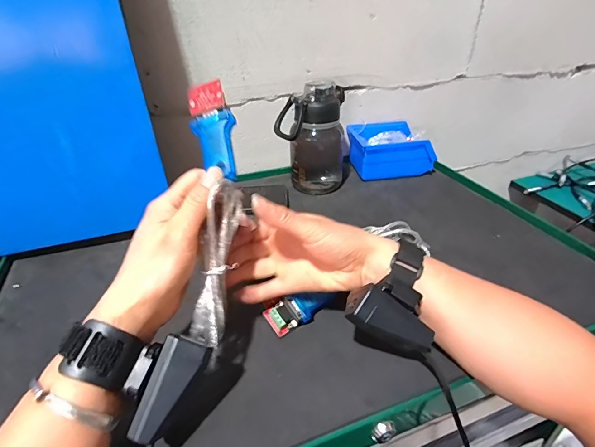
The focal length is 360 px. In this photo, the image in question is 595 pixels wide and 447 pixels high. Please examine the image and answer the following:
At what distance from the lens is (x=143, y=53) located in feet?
1.711

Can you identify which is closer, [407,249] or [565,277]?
[407,249]

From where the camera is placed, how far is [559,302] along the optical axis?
424mm

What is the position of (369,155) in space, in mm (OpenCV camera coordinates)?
(124, -117, 624)

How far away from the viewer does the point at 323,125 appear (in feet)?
1.879

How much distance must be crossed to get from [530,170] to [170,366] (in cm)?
102.7

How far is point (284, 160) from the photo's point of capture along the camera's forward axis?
677mm

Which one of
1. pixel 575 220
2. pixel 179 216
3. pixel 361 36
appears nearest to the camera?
pixel 179 216

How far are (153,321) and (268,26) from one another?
48.5cm

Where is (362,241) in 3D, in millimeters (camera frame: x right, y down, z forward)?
(58, 16, 322)

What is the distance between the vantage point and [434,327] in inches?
12.43

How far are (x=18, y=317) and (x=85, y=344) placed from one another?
9.14 inches

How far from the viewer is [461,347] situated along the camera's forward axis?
310 mm

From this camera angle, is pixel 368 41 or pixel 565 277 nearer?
pixel 565 277

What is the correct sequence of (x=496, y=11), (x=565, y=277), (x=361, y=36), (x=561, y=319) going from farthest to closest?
(x=496, y=11) → (x=361, y=36) → (x=565, y=277) → (x=561, y=319)

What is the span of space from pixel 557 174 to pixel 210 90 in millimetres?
965

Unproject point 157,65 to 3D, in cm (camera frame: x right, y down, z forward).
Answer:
(-20.6, -23.2, 53.4)

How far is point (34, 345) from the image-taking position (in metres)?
0.365

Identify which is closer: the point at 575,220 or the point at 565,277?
the point at 565,277

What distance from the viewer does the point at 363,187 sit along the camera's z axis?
0.644 m

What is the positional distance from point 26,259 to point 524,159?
1.090 metres

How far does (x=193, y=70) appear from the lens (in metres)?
0.551

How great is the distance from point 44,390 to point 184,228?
128mm
